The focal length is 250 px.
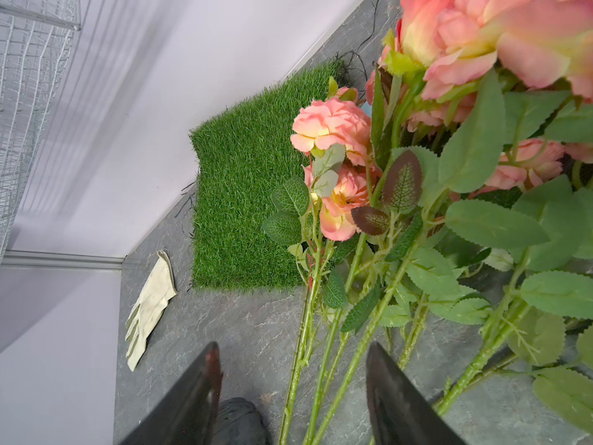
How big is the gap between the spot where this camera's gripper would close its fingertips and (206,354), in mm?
31

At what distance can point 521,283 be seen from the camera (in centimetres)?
16.5

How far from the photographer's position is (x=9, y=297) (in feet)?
1.99

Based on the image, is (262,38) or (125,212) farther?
(125,212)

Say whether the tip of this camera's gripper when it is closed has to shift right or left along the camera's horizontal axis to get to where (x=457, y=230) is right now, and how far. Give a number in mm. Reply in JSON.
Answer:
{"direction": "right", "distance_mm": 88}

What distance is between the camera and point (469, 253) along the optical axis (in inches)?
6.47

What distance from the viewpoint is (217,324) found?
0.42 meters

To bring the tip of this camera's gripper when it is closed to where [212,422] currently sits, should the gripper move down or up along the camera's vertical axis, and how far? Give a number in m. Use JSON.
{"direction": "down", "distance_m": 0.022}

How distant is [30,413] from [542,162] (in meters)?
0.95

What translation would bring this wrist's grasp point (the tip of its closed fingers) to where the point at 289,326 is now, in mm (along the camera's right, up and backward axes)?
(-7, -76, -228)

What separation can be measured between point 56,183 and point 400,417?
69.8 cm

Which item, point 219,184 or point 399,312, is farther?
point 219,184

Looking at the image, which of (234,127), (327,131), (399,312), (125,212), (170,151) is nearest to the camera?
(327,131)

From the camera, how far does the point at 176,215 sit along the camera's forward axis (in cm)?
58.3

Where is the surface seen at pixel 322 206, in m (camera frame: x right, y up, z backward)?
(0.021, 0.012, -0.199)

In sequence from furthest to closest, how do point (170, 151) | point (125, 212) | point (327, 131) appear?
point (125, 212) → point (170, 151) → point (327, 131)

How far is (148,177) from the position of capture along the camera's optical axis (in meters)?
0.56

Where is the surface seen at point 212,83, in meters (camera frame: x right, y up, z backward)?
(-0.143, 0.221, -0.415)

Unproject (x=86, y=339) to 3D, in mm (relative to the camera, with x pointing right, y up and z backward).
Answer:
(-571, -294, -661)

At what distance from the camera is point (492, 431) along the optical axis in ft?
0.63

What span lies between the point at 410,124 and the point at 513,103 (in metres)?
0.06

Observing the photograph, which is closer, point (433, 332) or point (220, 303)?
point (433, 332)

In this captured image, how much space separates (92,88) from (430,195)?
0.50 meters

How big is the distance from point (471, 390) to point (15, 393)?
2.857 ft

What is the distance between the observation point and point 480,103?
113 millimetres

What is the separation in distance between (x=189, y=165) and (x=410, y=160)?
52.2 cm

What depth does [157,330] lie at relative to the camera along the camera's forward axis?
549 millimetres
